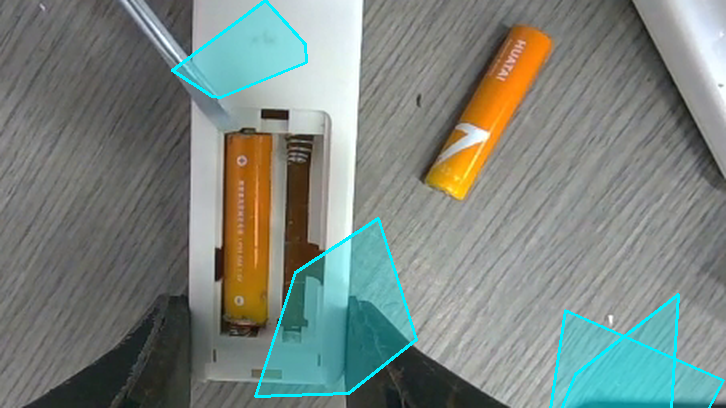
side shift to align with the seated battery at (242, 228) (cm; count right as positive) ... -0.6
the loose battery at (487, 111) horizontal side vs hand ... right
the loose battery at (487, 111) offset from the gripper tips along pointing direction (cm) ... 3.4
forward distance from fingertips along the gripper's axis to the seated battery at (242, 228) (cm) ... 0.8
